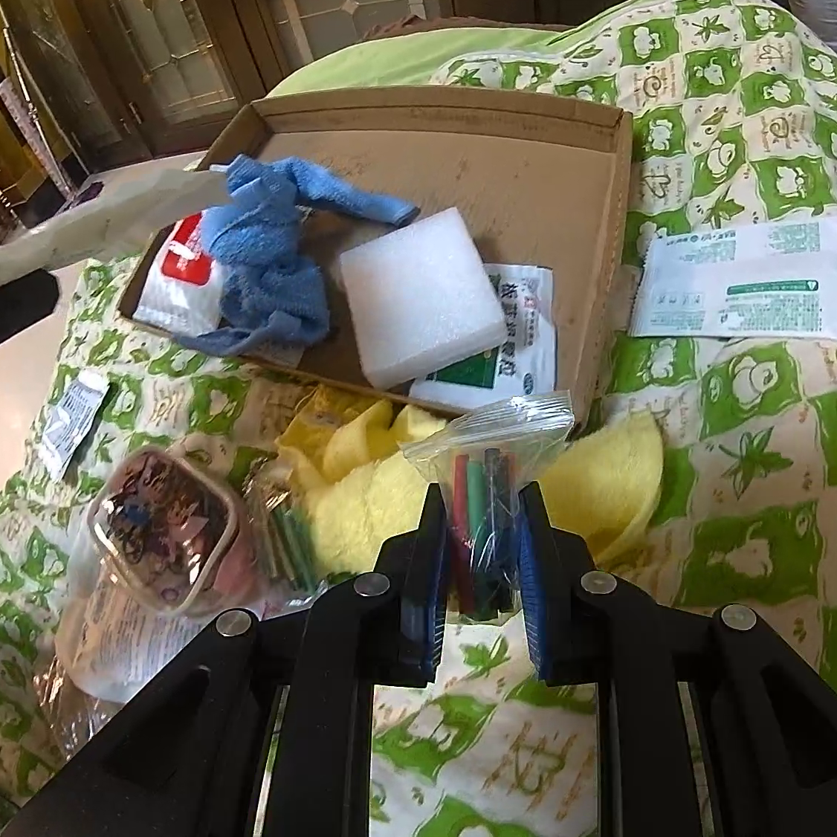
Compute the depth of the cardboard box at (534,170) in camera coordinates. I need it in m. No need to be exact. That's 0.28 m.
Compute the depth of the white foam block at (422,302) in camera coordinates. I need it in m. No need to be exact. That's 0.22 m.
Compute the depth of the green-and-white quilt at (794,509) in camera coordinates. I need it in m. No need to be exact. That's 0.12 m.
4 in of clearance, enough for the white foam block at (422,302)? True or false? True
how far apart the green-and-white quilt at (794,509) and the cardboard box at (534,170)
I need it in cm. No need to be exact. Best guess: 25 cm.
